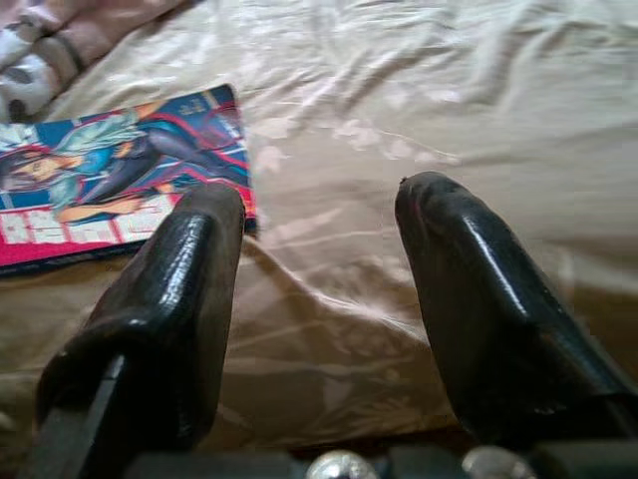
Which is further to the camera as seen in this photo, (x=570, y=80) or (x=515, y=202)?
(x=570, y=80)

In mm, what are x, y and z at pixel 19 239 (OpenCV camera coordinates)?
(-212, 3, 283)

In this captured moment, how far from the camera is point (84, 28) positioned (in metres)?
0.407

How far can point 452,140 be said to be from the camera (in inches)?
13.43

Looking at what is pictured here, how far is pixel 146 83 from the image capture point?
0.394 m

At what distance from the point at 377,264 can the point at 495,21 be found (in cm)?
34.5

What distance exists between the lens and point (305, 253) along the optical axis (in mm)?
287

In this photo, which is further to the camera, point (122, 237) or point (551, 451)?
point (122, 237)

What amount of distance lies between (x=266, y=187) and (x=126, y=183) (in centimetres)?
11.0

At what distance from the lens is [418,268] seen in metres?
0.089

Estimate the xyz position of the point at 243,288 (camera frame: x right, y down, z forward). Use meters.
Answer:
(-0.050, 0.037, 0.279)

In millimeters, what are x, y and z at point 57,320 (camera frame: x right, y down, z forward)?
(-177, 58, 271)

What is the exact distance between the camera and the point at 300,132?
1.151ft

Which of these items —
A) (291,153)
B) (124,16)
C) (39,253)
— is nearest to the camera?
(39,253)

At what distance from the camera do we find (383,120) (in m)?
0.358

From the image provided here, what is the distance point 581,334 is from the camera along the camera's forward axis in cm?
6.1

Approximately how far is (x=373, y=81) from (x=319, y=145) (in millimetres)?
103

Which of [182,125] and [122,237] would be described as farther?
[182,125]

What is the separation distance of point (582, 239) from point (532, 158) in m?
0.079

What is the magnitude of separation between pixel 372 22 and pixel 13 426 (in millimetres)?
502

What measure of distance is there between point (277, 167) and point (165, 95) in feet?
0.492

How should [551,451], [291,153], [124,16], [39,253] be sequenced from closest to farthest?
[551,451] < [39,253] < [291,153] < [124,16]

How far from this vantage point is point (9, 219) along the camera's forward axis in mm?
292
